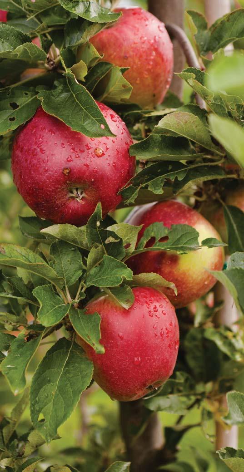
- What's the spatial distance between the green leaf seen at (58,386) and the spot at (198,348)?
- roughly 22.2 centimeters
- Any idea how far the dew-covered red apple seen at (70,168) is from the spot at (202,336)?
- roughly 24.0 centimeters
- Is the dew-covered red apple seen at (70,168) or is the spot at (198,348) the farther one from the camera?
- the spot at (198,348)
